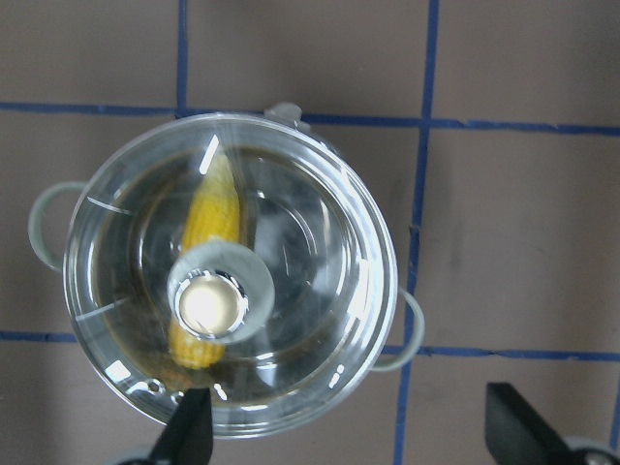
I'd like the distance from the camera to pixel (466,97). Report lengths in cm. Answer in JSON.
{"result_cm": 44.1}
How far apart, point to point, are pixel (529,92) and pixel (466,97) in cm? Answer in JSON.
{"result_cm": 6.2}
What's the depth of pixel (423,215) in this frame in cm? Answer in JSON.
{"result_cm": 45.6}
Does pixel (529,92) appear closer to the camera than pixel (559,443) in this picture? Answer in JSON.
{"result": false}
Is it the case that pixel (153,291) lies farther from the camera than pixel (557,389)? Answer in JSON.
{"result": false}
From where this photo was taken, how far away is pixel (323,46) in cm? Answer in JSON.
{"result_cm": 43.4}
If you stretched a string from pixel (559,443) straight to pixel (557,389), how long would it be in cm? Answer in JSON.
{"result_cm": 43.8}
